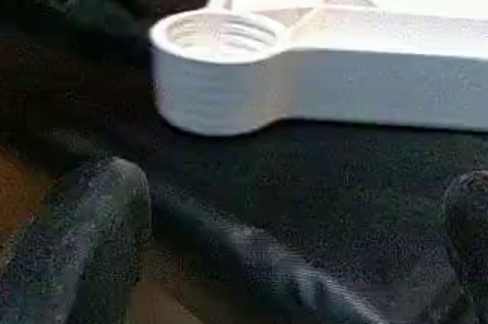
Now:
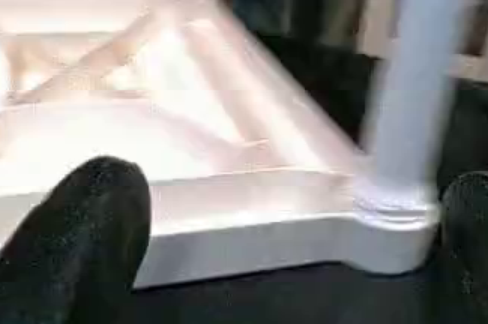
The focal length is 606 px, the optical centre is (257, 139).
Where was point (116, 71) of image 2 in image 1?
out of view
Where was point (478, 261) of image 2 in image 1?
on the gripper
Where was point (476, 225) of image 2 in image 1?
on the gripper
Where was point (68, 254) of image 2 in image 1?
on the gripper
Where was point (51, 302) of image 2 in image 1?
on the gripper
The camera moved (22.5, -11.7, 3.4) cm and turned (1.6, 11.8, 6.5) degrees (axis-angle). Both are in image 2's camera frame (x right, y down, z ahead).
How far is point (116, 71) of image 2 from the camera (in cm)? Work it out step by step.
Same point in image 1: out of view, so can't triangulate
Depth by eye ≈ 58.3 cm
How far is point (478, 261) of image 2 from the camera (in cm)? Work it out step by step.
Same point in image 1: it moves with the camera, so can't triangulate
Depth by eye ≈ 9.2 cm
